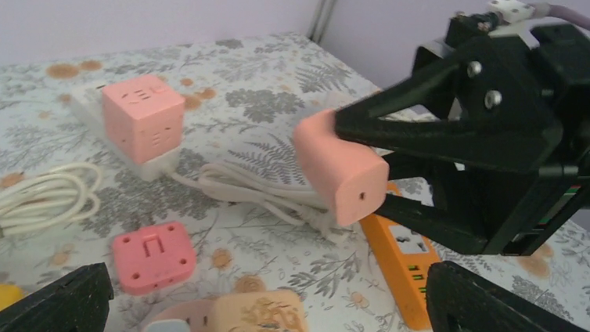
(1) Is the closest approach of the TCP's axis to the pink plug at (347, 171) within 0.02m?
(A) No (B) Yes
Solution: (A) No
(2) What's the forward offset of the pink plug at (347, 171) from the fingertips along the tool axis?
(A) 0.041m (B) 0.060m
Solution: (B) 0.060m
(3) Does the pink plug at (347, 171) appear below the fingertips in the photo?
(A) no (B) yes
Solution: (A) no
